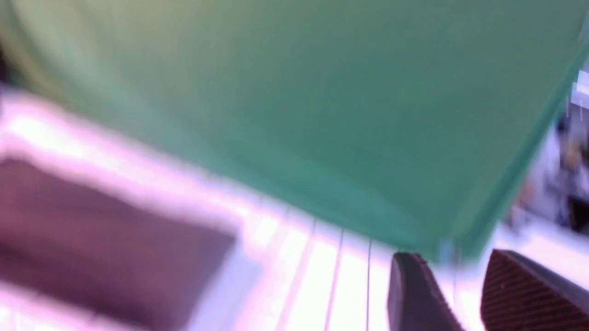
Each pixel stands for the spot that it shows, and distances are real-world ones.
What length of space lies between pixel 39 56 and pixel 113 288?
592mm

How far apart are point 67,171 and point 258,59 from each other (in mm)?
325

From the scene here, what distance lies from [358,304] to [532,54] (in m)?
0.415

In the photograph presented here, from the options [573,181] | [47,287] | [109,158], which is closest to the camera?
[47,287]

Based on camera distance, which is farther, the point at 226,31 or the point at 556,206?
the point at 556,206

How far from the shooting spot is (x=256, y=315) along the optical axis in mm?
454

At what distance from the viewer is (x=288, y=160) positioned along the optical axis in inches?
27.62

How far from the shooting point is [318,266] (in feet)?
1.972

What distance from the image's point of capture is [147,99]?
2.445 feet

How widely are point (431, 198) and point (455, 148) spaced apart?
8.7cm

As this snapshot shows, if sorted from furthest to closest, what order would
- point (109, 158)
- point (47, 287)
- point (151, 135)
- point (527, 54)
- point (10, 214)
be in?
point (151, 135) → point (109, 158) → point (527, 54) → point (10, 214) → point (47, 287)

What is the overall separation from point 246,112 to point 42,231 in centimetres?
35.1

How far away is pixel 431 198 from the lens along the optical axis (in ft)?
2.177

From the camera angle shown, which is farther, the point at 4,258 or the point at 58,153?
the point at 58,153

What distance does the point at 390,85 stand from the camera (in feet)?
2.079

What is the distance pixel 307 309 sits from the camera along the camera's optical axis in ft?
1.634

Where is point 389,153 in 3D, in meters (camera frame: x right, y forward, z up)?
(0.138, 0.663, 0.031)

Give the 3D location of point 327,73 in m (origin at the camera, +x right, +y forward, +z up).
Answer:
(0.038, 0.649, 0.155)

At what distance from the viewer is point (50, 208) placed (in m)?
0.486

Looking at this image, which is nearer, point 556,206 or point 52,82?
point 52,82

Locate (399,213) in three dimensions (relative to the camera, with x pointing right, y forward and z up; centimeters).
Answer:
(15.8, 68.2, -6.6)

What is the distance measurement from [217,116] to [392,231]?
1.158ft

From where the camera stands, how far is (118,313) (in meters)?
0.383
